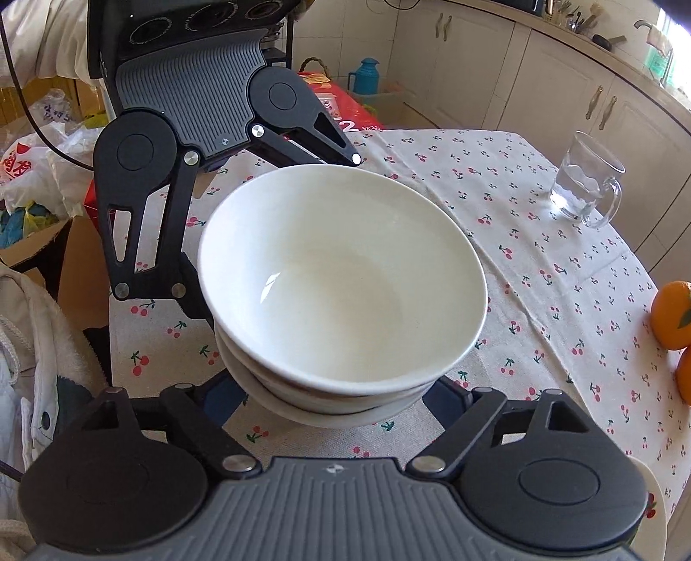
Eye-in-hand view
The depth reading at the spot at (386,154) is 0.330 meters.
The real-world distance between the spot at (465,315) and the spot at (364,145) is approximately 0.288 meters.
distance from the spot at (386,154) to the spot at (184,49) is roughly 0.262 meters
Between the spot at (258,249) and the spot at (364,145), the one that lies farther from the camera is the spot at (364,145).
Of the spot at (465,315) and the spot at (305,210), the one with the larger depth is the spot at (305,210).
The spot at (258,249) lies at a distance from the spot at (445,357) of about 0.082 meters.
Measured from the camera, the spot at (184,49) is 0.106 meters away.
